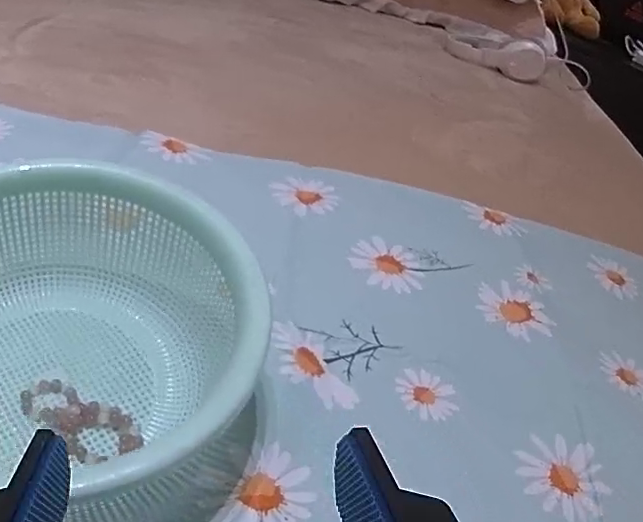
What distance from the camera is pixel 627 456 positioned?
0.355 metres

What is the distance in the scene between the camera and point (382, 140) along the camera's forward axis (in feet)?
2.153

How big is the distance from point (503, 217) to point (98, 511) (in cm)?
45.0

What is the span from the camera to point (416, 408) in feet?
1.173

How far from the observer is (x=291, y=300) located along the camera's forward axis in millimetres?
408

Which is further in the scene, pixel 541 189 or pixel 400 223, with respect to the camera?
pixel 541 189

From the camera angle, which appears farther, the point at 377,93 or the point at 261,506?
the point at 377,93

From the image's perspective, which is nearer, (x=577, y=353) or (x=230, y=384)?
(x=230, y=384)

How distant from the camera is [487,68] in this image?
103.5 cm

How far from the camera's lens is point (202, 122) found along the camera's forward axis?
600 mm

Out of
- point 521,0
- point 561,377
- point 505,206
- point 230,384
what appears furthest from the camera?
point 521,0

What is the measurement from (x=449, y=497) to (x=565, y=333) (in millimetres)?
198

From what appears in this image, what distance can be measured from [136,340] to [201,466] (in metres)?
0.089

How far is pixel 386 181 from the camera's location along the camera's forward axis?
1.882ft

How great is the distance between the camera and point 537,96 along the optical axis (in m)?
0.979

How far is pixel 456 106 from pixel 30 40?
0.584 meters

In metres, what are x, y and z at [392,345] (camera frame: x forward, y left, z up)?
(0.398, -0.047, -0.054)

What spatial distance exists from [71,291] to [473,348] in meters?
0.268

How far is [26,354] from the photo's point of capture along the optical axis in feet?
1.027

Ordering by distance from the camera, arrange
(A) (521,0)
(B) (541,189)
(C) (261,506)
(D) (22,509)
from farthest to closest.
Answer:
1. (A) (521,0)
2. (B) (541,189)
3. (C) (261,506)
4. (D) (22,509)

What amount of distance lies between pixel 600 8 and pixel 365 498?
1.756m

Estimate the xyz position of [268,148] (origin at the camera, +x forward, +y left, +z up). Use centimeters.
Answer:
(58.2, 4.9, 10.7)

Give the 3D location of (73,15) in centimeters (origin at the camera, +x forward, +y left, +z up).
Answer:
(85.3, 37.0, 39.2)
